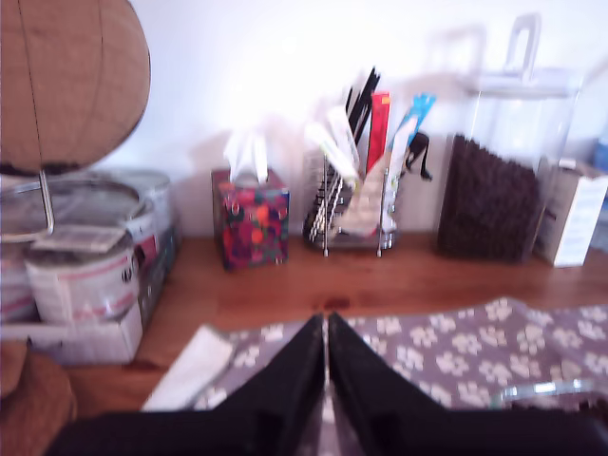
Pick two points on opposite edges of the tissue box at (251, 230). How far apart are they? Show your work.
Physical size: about 13.9 cm
Opposite edges: (251, 173), (251, 266)
Size in the image = 266 - 173 = 93 px
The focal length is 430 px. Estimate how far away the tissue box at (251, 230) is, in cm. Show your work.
Distance from the camera = focal length * physical size / size in the image = 430 * 13.9 / 93 = 64.3 cm
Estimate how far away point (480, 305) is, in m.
0.548
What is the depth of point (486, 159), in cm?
64.6
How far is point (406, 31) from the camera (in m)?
0.638
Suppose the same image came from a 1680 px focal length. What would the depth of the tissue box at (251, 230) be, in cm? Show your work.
Distance from the camera = focal length * physical size / size in the image = 1680 * 13.9 / 93 = 251.1 cm
